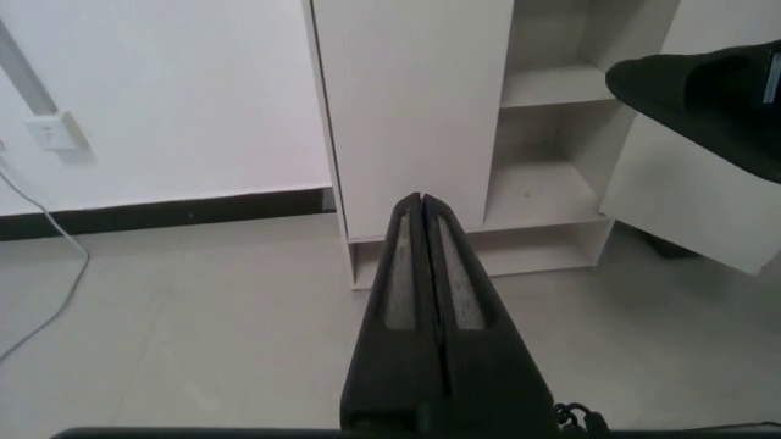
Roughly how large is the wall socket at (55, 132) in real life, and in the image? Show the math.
True span ≈ 6.1 cm
Edges: (53, 115), (59, 150)
Span in the image = sqrt((59 - 53)^2 + (150 - 115)^2) = 36 px
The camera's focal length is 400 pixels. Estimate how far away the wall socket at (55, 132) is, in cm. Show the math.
Depth = focal length * true span / span in the image = 400 * 6.1 / 36 = 67.8 cm
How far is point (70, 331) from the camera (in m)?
0.659
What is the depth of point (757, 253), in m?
0.526
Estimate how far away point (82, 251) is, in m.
0.789
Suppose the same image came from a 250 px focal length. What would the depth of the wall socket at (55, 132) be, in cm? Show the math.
Depth = focal length * true span / span in the image = 250 * 6.1 / 36 = 42.4 cm
